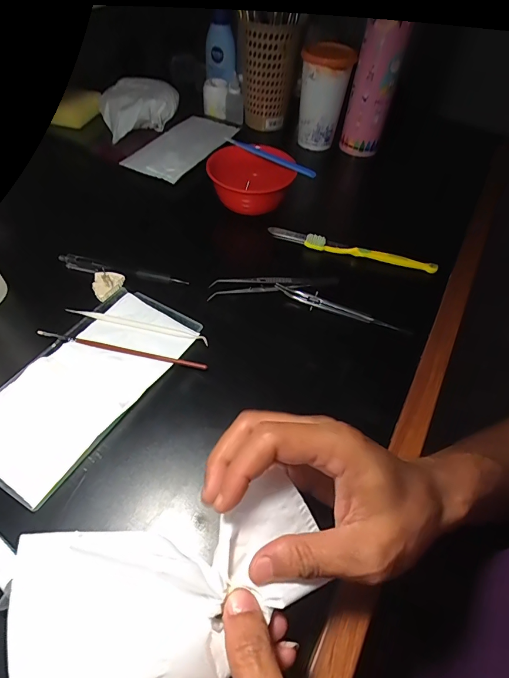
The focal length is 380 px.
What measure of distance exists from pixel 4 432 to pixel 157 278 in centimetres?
19.6

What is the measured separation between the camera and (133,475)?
286 mm

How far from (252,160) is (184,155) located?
4.73 inches

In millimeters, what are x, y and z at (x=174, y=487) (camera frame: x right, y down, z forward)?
(-60, 110, 281)

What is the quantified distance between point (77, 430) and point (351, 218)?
0.739 m

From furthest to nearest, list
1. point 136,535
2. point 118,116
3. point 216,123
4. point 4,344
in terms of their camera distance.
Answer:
point 216,123
point 118,116
point 4,344
point 136,535

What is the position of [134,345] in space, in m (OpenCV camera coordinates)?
(-0.112, 0.006, 0.354)

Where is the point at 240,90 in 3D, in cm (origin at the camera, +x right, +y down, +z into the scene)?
(-2.3, -40.8, 62.1)

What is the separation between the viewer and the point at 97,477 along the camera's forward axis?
0.283m

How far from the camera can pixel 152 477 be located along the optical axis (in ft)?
0.937

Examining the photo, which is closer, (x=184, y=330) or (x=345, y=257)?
(x=184, y=330)

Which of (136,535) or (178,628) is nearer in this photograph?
(178,628)

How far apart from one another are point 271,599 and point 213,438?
0.131 metres

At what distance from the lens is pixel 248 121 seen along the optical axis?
0.655 meters

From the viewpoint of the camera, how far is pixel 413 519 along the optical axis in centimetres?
20.7

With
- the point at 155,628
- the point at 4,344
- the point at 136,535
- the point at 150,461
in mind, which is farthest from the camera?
the point at 4,344

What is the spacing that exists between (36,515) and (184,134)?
22.23 inches

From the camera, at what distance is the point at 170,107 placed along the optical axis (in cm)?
59.5

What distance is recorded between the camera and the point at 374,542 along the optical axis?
7.76 inches

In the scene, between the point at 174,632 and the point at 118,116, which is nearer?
the point at 174,632

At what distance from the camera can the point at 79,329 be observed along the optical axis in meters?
0.360

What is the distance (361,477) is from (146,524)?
0.514 feet

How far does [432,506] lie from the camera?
0.218 meters
